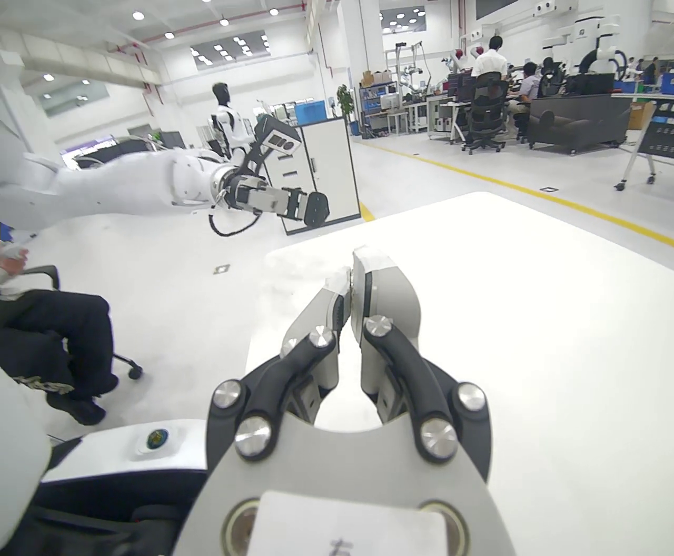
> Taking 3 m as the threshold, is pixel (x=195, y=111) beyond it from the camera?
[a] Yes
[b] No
a
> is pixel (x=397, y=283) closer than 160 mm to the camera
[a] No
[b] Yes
b
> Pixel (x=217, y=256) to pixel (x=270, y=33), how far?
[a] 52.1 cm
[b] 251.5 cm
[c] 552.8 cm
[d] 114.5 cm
c
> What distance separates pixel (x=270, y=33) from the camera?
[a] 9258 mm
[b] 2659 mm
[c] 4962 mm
c
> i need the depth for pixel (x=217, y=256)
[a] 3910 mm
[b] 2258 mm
b
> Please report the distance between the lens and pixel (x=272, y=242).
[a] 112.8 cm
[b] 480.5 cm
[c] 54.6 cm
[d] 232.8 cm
d
